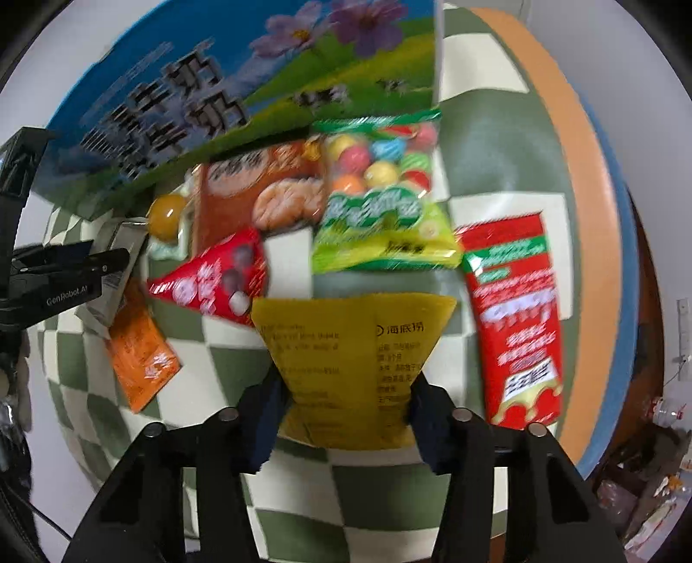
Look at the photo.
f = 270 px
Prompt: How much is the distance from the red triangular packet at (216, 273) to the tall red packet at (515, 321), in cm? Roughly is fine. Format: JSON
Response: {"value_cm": 16}

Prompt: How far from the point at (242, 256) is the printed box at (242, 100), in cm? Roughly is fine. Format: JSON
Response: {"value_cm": 10}

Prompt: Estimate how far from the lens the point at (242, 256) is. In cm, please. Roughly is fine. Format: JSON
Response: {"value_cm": 14}

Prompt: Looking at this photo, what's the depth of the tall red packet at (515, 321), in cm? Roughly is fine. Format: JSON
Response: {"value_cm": 12}

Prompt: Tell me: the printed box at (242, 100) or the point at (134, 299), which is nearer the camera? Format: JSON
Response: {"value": "printed box at (242, 100)"}

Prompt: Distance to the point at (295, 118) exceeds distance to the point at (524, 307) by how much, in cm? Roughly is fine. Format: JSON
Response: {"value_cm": 3}

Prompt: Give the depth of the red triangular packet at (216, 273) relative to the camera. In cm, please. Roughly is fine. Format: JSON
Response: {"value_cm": 14}

